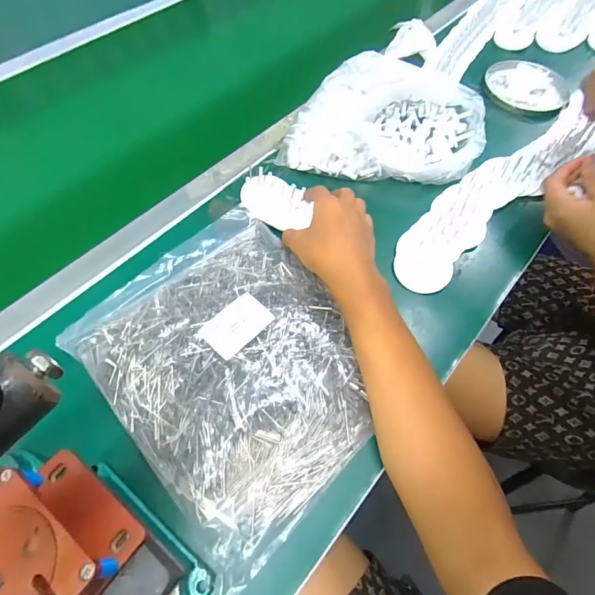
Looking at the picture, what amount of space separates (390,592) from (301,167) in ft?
1.639

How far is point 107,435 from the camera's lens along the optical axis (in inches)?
13.80

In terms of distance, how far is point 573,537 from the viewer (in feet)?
3.333

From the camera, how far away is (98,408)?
36.2cm

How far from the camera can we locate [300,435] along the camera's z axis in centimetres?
33.8

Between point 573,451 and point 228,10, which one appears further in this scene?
point 228,10

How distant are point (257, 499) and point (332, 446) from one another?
75 millimetres

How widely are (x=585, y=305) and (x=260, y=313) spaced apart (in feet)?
1.622

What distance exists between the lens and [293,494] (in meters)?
0.323

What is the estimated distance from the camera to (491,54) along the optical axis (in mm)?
654

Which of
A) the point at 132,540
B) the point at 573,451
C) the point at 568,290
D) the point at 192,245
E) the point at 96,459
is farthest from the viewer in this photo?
the point at 568,290

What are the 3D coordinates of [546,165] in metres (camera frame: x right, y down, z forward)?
(0.321, -0.170, 0.500)

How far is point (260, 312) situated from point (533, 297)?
0.535 meters

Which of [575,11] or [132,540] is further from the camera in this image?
[575,11]

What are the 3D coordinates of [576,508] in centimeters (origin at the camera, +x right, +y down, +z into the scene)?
(70.0, 53.0, 97.4)

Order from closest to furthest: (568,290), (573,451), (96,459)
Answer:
1. (96,459)
2. (573,451)
3. (568,290)

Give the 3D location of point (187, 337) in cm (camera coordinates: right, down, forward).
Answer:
(-10.0, 3.6, 35.3)

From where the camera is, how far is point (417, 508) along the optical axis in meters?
0.310

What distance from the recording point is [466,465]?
300mm

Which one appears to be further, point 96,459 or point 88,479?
point 96,459

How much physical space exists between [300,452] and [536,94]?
646 millimetres

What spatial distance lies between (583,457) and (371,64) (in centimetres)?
59.4

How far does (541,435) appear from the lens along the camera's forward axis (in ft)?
1.536
